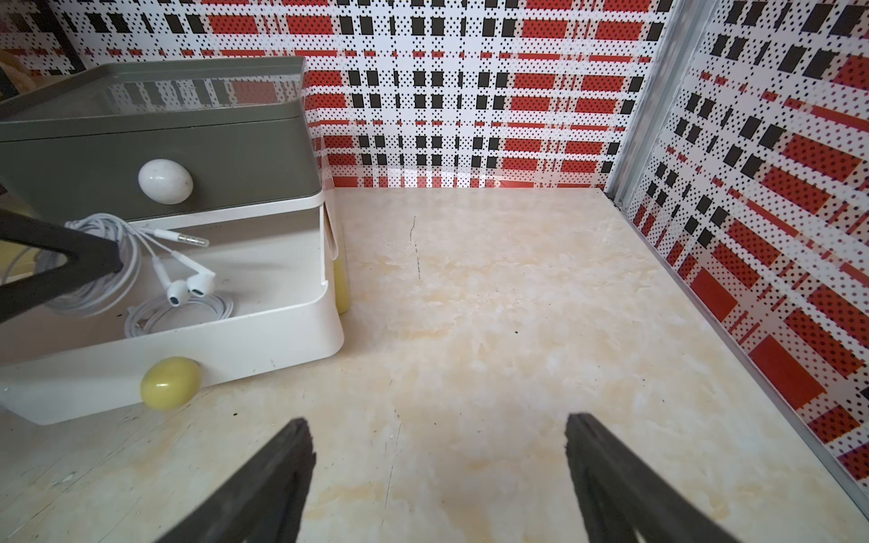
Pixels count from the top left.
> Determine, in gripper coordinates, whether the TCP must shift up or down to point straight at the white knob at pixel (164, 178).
up
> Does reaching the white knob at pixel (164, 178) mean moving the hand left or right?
left
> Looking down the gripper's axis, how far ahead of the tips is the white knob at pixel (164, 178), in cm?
14.7
